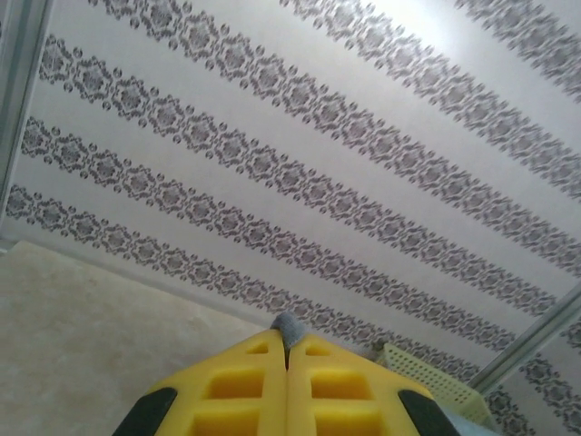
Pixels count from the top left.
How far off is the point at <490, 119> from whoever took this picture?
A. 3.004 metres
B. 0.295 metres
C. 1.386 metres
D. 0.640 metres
D
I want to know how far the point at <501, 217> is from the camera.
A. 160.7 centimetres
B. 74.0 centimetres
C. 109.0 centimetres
B
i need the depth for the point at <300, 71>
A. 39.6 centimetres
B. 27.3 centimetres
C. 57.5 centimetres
C
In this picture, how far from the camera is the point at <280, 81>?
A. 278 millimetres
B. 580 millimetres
B
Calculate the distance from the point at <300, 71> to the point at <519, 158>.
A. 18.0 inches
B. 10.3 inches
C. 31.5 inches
A
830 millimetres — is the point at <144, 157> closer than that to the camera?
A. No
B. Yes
B
